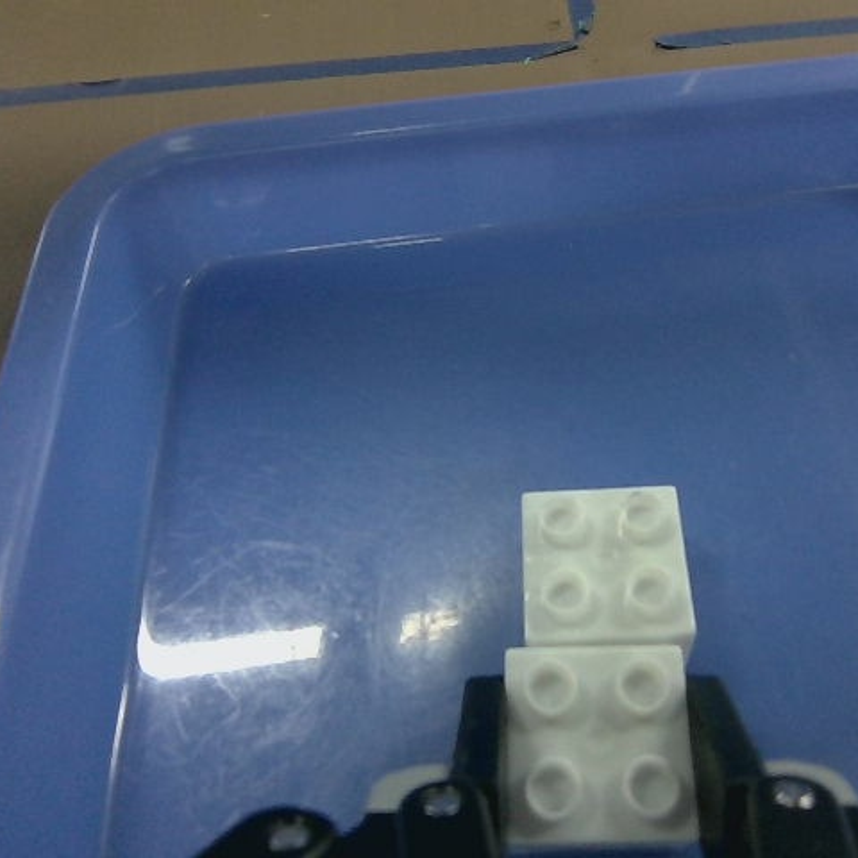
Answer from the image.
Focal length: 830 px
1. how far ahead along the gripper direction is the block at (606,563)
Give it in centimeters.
0.6 centimeters.
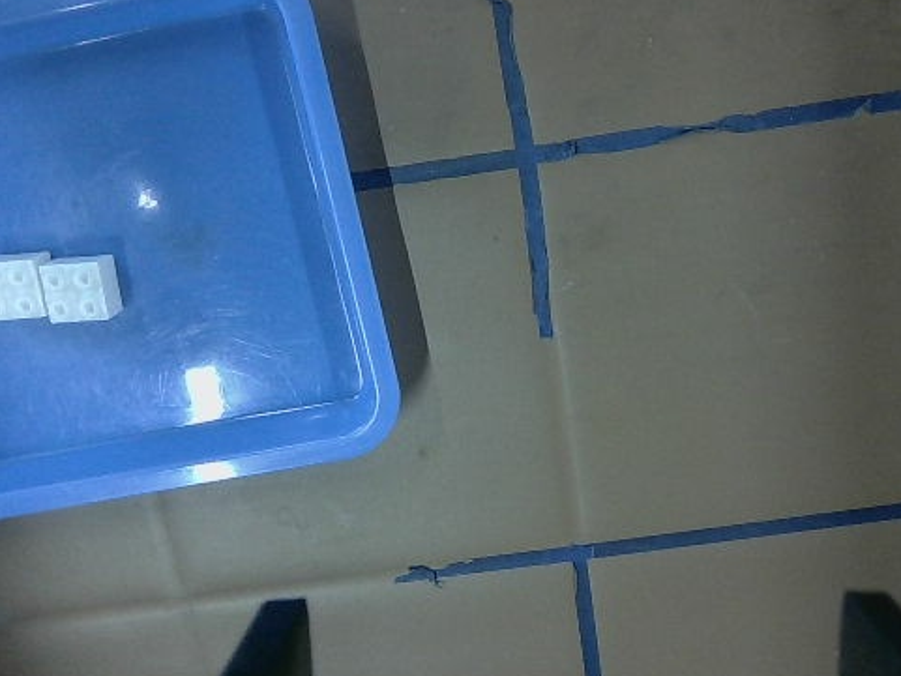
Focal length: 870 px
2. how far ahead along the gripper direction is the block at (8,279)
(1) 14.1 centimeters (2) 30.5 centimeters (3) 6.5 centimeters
2
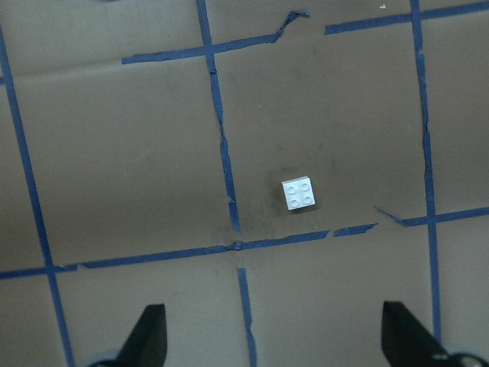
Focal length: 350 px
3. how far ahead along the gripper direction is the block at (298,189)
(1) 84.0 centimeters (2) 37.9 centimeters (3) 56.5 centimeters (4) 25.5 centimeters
4
